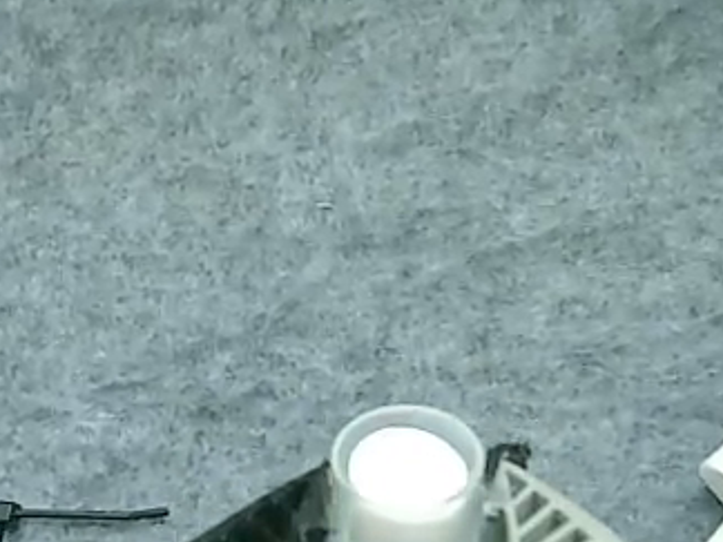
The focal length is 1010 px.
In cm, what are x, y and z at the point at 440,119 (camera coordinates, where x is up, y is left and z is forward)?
(3.1, -1.6, 21.2)

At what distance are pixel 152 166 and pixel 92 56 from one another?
3.0cm

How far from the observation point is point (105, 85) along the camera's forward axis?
0.227 metres

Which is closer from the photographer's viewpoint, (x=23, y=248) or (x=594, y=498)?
(x=594, y=498)

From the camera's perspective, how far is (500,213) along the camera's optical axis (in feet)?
0.674

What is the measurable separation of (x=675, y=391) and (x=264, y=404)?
8.1cm

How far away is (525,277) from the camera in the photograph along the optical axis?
0.661 ft

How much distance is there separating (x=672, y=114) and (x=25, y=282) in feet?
0.458

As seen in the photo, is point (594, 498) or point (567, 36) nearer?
point (594, 498)

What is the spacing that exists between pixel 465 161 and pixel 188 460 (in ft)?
0.274

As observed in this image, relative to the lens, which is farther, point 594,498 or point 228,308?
point 228,308

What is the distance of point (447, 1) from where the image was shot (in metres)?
0.219

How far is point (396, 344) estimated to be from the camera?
20.2 cm

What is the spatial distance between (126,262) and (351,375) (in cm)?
5.5

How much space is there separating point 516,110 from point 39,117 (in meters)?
0.105

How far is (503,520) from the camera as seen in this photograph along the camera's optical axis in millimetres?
126

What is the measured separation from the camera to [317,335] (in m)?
0.205

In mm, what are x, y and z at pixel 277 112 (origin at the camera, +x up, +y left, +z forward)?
(34, 18, 219)

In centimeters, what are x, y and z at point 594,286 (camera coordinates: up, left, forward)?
(-0.3, -4.6, 19.9)

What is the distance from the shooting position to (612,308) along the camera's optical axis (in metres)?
0.197

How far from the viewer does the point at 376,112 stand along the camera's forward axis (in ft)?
0.705
